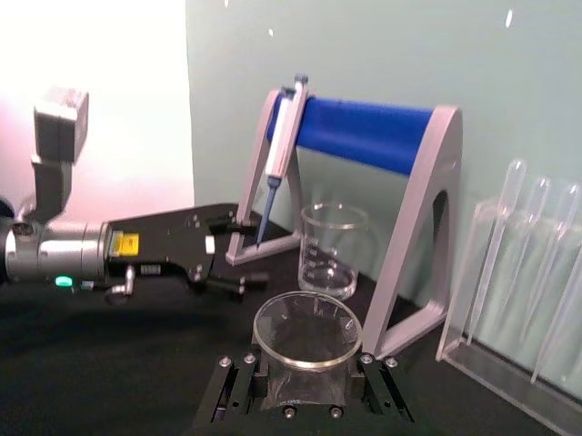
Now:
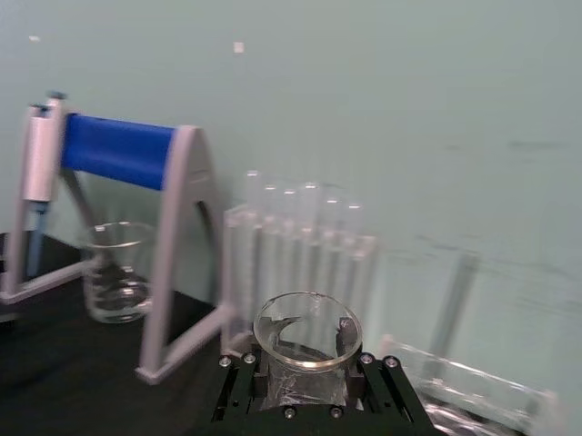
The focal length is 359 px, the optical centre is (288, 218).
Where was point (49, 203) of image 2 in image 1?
[281, 180]
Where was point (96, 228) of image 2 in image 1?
[315, 206]
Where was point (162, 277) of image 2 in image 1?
[395, 264]
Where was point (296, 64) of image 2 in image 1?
out of view
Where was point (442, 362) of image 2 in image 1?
out of view
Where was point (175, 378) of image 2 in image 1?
hidden
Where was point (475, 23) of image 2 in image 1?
out of view
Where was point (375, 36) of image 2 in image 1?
out of view
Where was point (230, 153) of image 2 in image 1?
[472, 142]
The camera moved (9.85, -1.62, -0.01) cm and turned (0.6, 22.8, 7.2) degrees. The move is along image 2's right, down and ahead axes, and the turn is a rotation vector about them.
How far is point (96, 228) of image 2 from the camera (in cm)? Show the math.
Match in image 1: (315, 206)
Lens distortion: small
Without the rotation = (315, 206) rotated by (-0.6, -22.8, -7.2) degrees = (167, 215)
Disparity in x = 167 - 96 = 71 px
Pixels from centre = 167 - 288 = -121 px
Depth = (focal length * move right - pixels from centre * move ahead) / disparity = (359 * 9.85 - (-121) * (-0.01)) / 71 = (3536.15 - 1.21) / 71 = 3534.94 / 71 = 49.8 cm
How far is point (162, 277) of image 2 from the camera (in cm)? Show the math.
Match in image 1: (395, 264)
Lens distortion: small
Without the rotation = (395, 264) rotated by (-0.6, -22.8, -7.2) degrees = (254, 262)
Disparity in x = 254 - 162 = 92 px
Pixels from centre = 254 - 288 = -34 px
Depth = (focal length * move right - pixels from centre * move ahead) / disparity = (359 * 9.85 - (-34) * (-0.01)) / 92 = (3536.15 - 0.34) / 92 = 3535.81 / 92 = 38.4 cm
